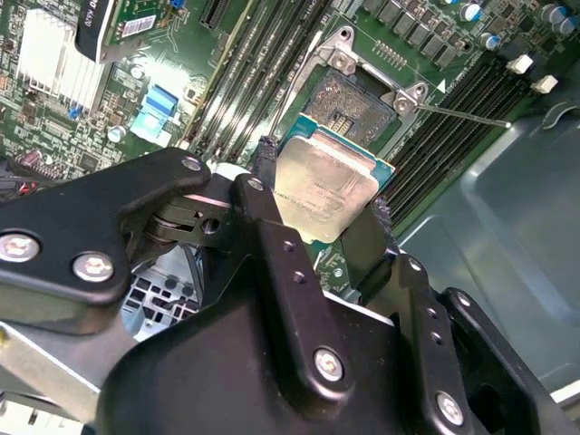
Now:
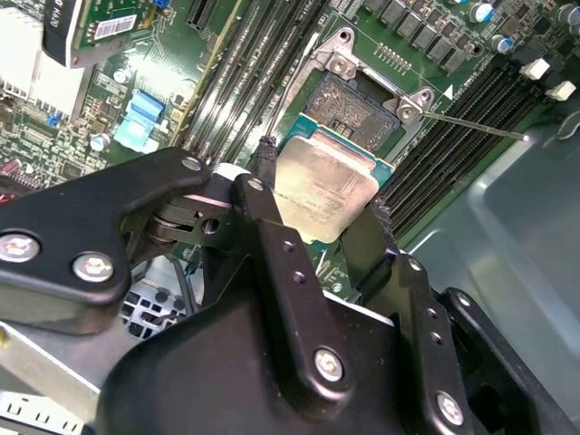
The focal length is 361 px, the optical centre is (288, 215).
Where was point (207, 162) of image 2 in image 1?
[216, 154]
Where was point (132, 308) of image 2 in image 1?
[143, 294]
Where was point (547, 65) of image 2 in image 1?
[531, 61]
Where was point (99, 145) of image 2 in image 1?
[116, 137]
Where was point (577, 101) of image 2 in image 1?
[559, 94]
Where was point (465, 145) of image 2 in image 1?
[457, 135]
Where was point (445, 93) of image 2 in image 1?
[438, 87]
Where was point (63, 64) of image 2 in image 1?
[94, 60]
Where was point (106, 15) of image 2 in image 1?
[132, 16]
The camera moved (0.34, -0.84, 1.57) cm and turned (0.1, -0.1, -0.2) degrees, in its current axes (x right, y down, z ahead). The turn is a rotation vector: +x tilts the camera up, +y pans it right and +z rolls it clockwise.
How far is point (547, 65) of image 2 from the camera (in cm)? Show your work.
Match in image 1: (531, 61)
Lens distortion: small
With the camera's turn undone = (531, 61) rotated by (-0.1, 0.1, 0.2) degrees = (532, 62)
Disparity in x = 532 - 547 = -15 px
Pixels from centre = 532 - 288 = 244 px
Depth = (focal length * move right - pixels from centre * move ahead) / disparity = (361 * 0.34 - 244 * 1.57) / (-15) = (122.74 - 383.08) / (-15) = -260.34 / (-15) = 17.4 cm
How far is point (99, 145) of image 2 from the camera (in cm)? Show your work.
Match in image 1: (116, 137)
Lens distortion: small
With the camera's turn undone = (116, 137) rotated by (-0.1, 0.1, 0.2) degrees = (117, 137)
Disparity in x = 117 - 99 = 18 px
Pixels from centre = 117 - 288 = -171 px
Depth = (focal length * move right - pixels from centre * move ahead) / disparity = (361 * 0.34 - (-171) * 1.57) / 18 = (122.74 - (-268.47)) / 18 = 391.21 / 18 = 21.7 cm
